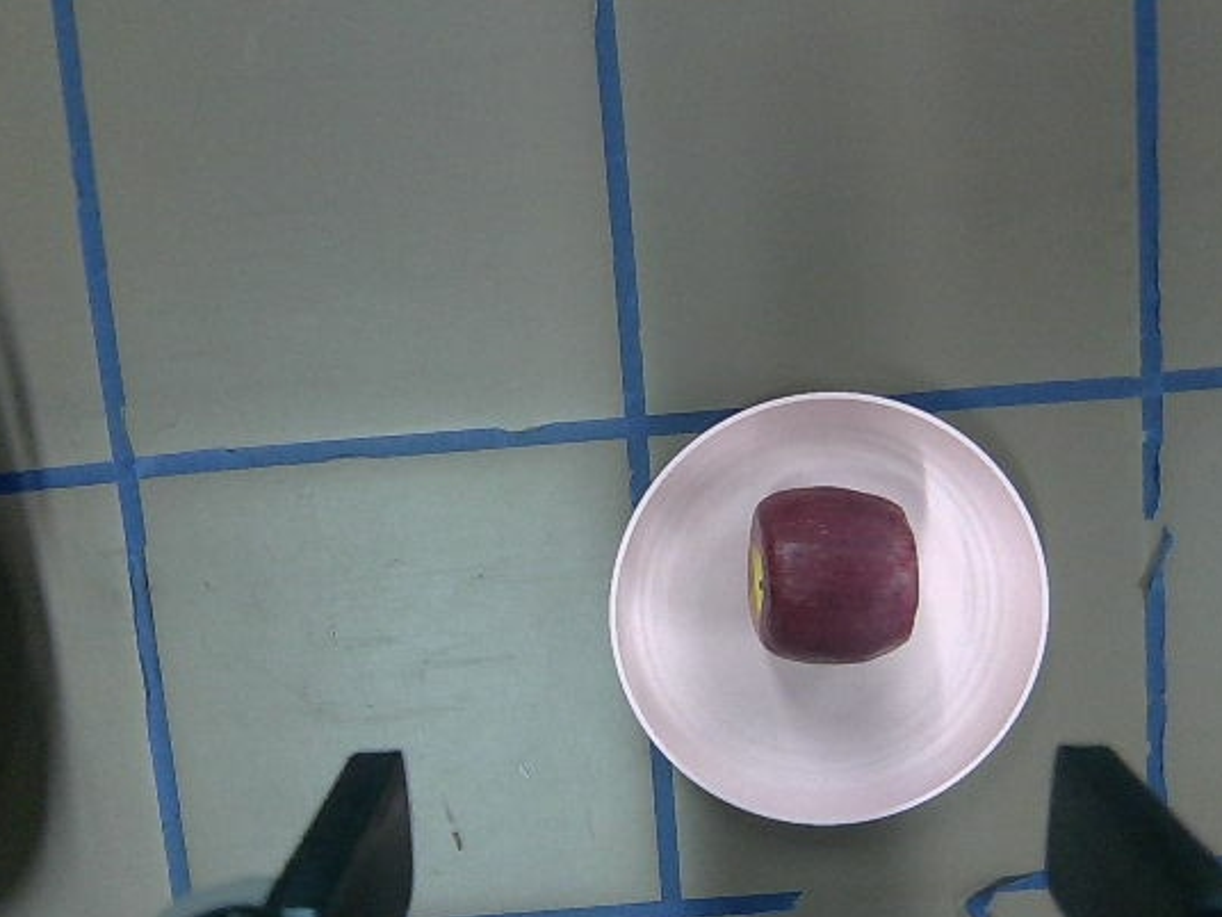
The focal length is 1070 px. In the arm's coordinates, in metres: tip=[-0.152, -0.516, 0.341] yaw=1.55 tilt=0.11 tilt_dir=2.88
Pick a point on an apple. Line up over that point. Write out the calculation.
Apple: at (831, 550)
Where the gripper would land: (674, 532)
Error right in the picture ~ 0.060 m
Error up in the picture ~ -0.002 m
Picture right, in the arm's axes = (cos(yaw), sin(yaw)) = (cos(1.55), sin(1.55)) = (0.021, 1.000)
Picture up, in the arm's axes = (-sin(yaw), cos(yaw)) = (-1.000, 0.021)
Move = error right * picture right + error up * picture up = 0.060 * (0.021, 1.000) + (-0.002) * (-1.000, 0.021) = (0.003, 0.060) m
Target = tip + move = (-0.152, -0.516) + (0.003, 0.060) = (-0.149, -0.456) m
Length of the move = sqrt(0.003**2 + 0.060**2) = 0.060 m
Already lined up (within 0.02 m)? 0.060 >= 0.02, so no
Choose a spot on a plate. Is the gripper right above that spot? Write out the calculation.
Plate: at (792, 740)
Where the gripper would land: (674, 532)
Error right in the picture ~ 0.054 m
Error up in the picture ~ -0.101 m
Picture right, in the arm's axes = (cos(yaw), sin(yaw)) = (cos(1.55), sin(1.55)) = (0.021, 1.000)
Picture up, in the arm's axes = (-sin(yaw), cos(yaw)) = (-1.000, 0.021)
Move = error right * picture right + error up * picture up = 0.054 * (0.021, 1.000) + (-0.101) * (-1.000, 0.021) = (0.102, 0.052) m
Target = tip + move = (-0.152, -0.516) + (0.102, 0.052) = (-0.050, -0.464) m
Length of the move = sqrt(0.102**2 + 0.052**2) = 0.114 m
Lined up (within 0.02 m)? 0.114 >= 0.02, so no
